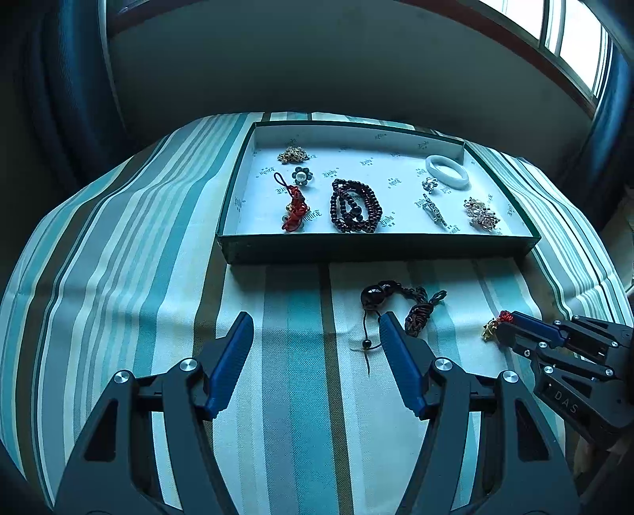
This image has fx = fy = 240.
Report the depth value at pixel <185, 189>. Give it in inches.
It's about 9.7 in away.

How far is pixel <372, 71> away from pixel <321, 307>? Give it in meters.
0.676 m or so.

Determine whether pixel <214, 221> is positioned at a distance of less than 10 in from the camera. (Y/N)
Y

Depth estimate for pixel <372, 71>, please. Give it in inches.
About 20.8 in.

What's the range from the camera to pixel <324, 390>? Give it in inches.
Around 5.3 in.

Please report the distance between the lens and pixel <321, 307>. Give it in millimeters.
Close to 171 mm.

